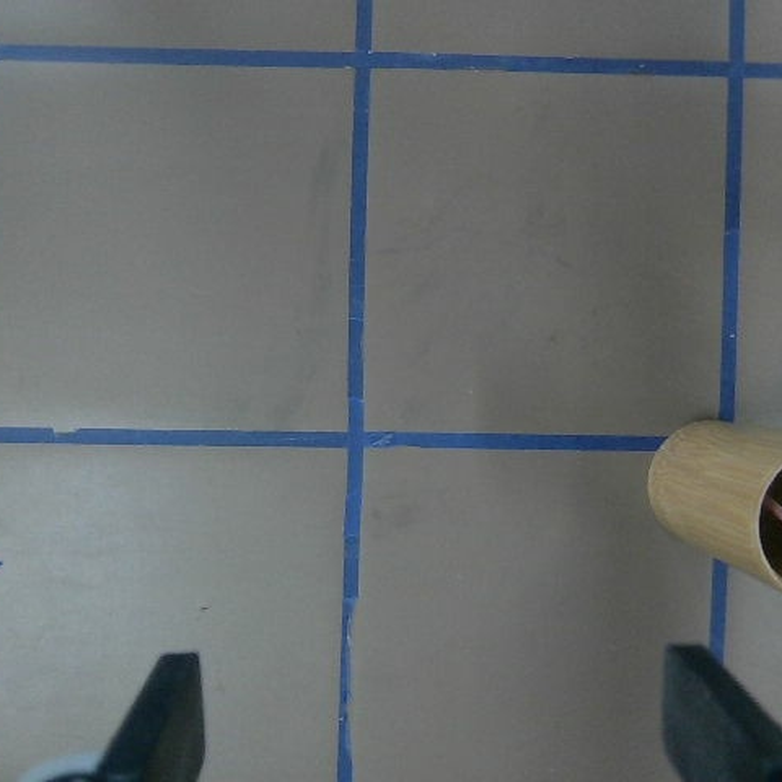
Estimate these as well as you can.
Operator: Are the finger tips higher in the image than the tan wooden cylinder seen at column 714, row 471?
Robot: No.
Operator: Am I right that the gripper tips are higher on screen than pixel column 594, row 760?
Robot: Yes.
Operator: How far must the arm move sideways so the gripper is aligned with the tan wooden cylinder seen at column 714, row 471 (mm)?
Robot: It comes to 170 mm to the right.
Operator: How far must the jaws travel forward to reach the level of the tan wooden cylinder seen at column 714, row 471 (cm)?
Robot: 24.4 cm along the approach axis.
